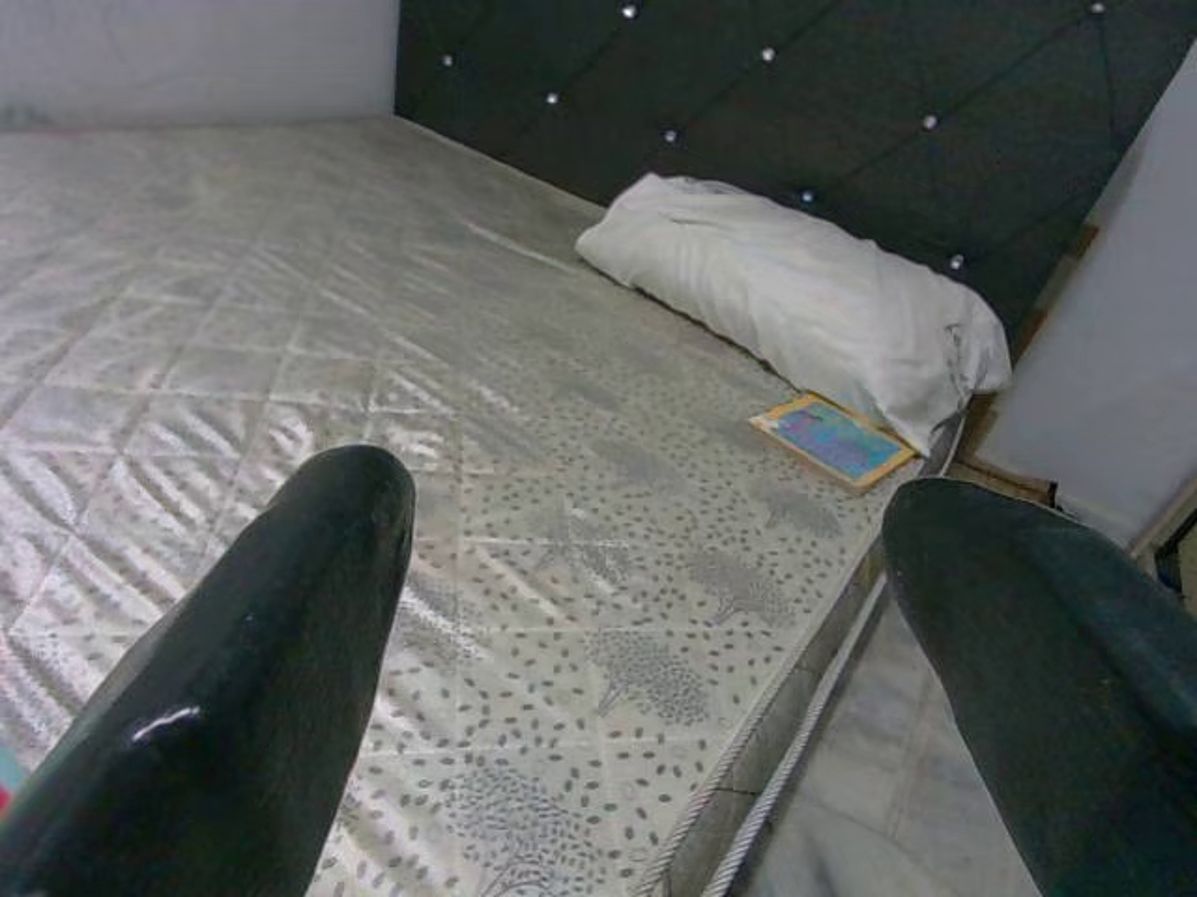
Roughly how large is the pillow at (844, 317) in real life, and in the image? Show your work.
Physical span ~ 61.8 cm
Opposite edges: (619, 196), (980, 390)
Span in pixels = sqrt((980 - 619)**2 + (390 - 196)**2) = 410 px
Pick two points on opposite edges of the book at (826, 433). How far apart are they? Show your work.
Physical span ~ 15.7 cm
Opposite edges: (781, 405), (889, 472)
Span in pixels = sqrt((889 - 781)**2 + (472 - 405)**2) = 127 px
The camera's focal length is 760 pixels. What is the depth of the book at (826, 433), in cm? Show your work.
Depth = focal length * physical span / span in pixels = 760 * 15.7 / 127 = 94.0 cm
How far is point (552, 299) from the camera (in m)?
1.099
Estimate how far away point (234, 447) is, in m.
0.674
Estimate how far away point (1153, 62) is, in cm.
102.3
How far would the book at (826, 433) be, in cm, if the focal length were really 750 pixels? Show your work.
Depth = focal length * physical span / span in pixels = 750 * 15.7 / 127 = 92.7 cm
